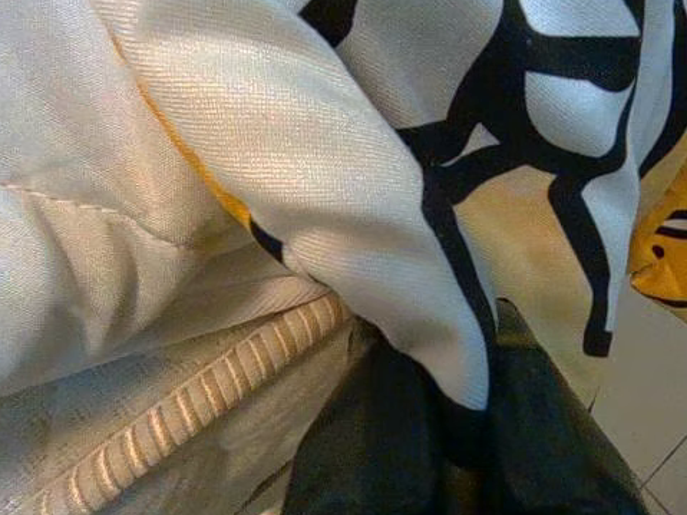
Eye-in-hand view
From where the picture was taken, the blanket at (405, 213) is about 6.2 centimetres away.
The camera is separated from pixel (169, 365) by 10.4 centimetres.
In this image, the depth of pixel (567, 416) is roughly 6.1 centimetres.
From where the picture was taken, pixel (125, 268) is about 8.0 centimetres away.
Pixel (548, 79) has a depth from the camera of 7.7 centimetres.
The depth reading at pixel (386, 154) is 6.3 centimetres.
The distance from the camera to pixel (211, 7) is 6.2 centimetres.
